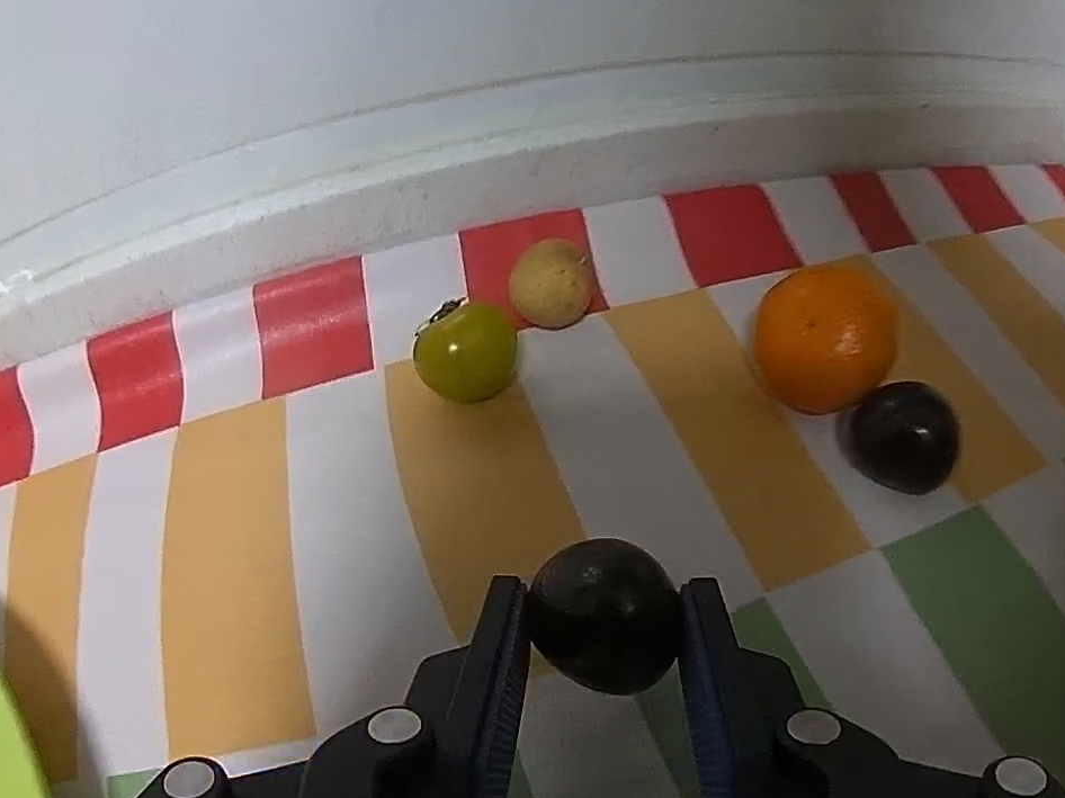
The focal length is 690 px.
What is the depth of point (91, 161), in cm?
16.7
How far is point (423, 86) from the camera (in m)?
0.202
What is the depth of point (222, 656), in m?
0.140
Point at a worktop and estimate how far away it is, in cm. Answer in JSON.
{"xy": [1005, 670], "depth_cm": 13.6}
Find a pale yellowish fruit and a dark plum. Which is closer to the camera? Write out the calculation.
Pale yellowish fruit: pixel (549, 283), depth ≈ 20.4 cm
Dark plum: pixel (605, 627), depth ≈ 10.7 cm
Compare the depths: 10.7 < 20.4
Closer to the camera: dark plum
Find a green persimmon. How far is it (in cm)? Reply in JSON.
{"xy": [467, 351], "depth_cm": 18.3}
